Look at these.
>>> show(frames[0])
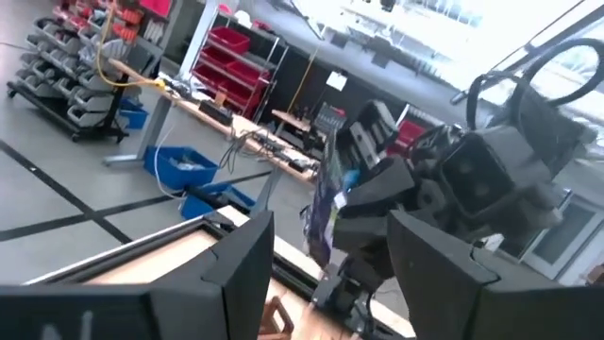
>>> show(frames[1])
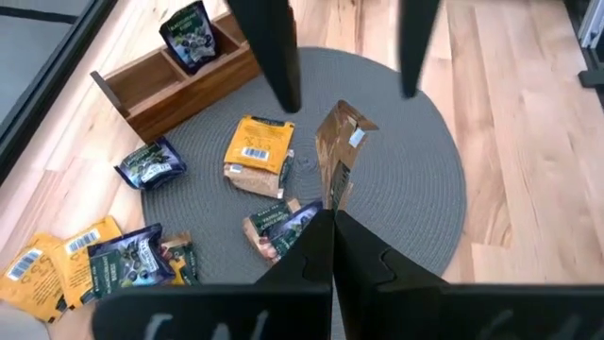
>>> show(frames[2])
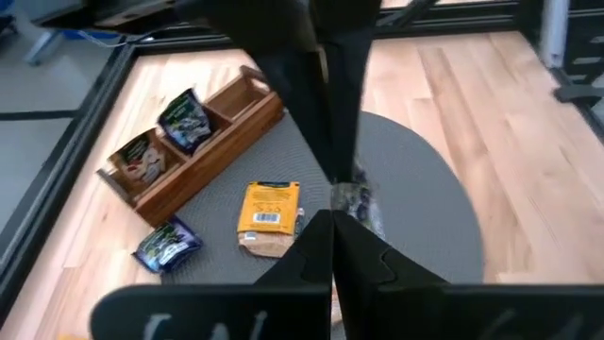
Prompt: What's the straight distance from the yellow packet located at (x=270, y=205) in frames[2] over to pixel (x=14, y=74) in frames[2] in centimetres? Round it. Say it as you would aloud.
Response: Two hundred sixty-seven centimetres

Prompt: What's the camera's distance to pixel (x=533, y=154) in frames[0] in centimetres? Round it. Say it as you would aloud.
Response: Eighteen centimetres

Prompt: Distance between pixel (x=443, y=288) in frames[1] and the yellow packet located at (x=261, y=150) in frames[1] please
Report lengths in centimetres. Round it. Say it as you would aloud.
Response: Thirty-three centimetres

